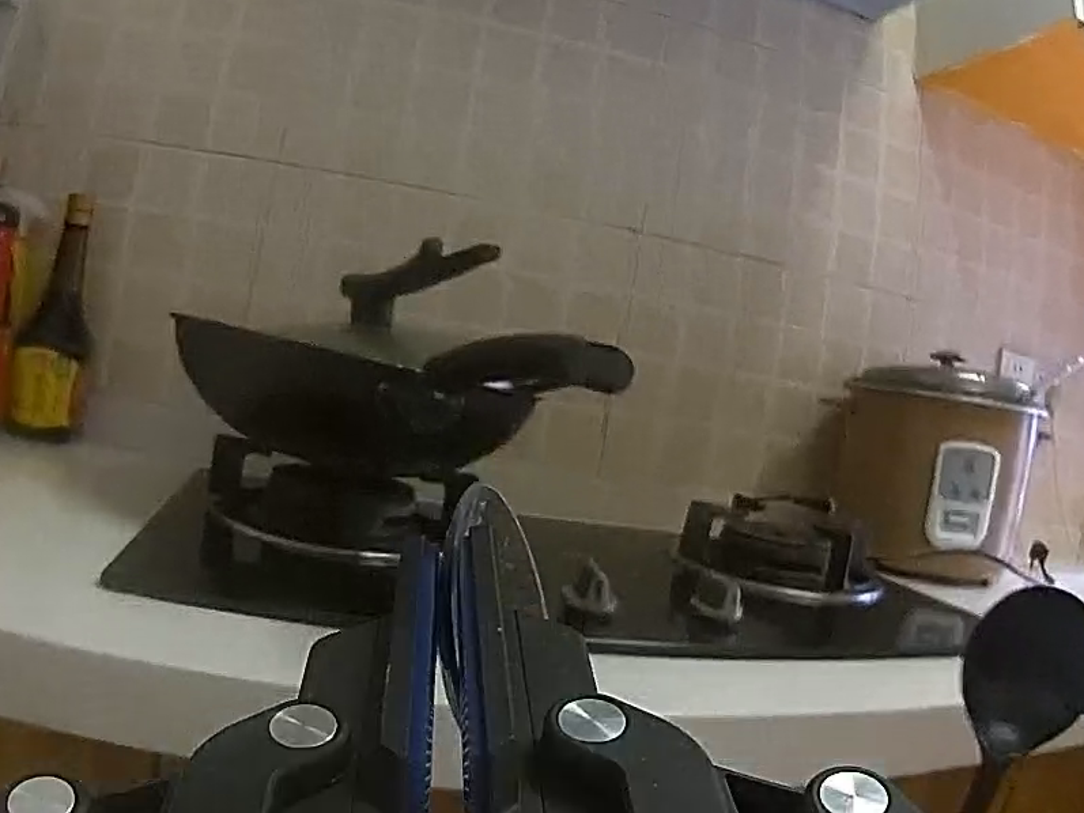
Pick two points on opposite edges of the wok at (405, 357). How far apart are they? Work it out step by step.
Real size ≈ 17.2 cm
Endpoints: (380, 272), (439, 473)
Size in the image = √((439 − 380)² + (473 − 272)²) = 209 px
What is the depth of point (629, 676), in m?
0.457
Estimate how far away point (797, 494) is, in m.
1.061
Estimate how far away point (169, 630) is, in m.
0.409
